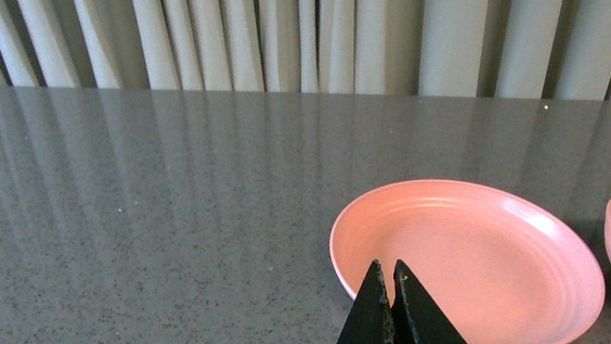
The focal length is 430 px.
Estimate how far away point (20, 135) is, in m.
0.56
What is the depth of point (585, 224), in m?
0.41
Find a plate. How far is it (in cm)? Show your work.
Pixel: (515, 278)
Opposite edges: (348, 205), (592, 322)
Size in the image = √((592 − 348)² + (322 − 205)²) = 271 px
Real size ≈ 19.3 cm
Depth = focal length × real size / size in the image = 430 × 19.3 / 271 = 30.6 cm
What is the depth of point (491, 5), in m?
0.66
